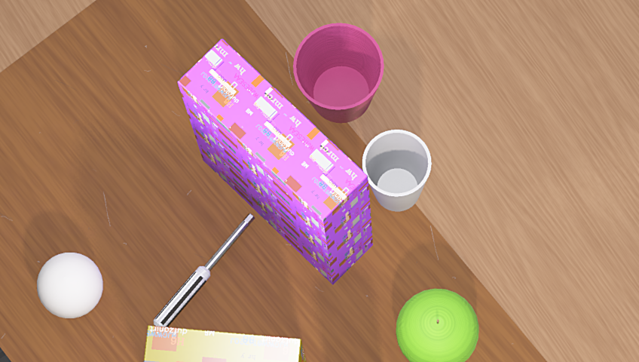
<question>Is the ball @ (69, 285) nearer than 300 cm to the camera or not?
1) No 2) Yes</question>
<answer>2</answer>
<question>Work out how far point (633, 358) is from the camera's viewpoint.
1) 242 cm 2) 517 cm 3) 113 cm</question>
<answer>1</answer>
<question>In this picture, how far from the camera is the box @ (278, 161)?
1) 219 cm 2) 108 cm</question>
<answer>1</answer>
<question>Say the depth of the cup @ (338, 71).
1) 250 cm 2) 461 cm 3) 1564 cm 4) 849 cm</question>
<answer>1</answer>
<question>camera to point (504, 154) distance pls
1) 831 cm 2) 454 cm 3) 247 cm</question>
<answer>3</answer>
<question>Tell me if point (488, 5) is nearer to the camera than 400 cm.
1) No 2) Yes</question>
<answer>2</answer>
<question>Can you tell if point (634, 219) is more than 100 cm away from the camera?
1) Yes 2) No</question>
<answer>1</answer>
